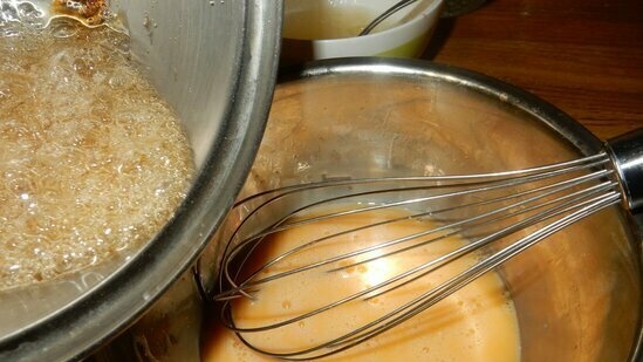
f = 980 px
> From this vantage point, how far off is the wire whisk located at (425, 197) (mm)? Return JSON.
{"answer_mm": 397}
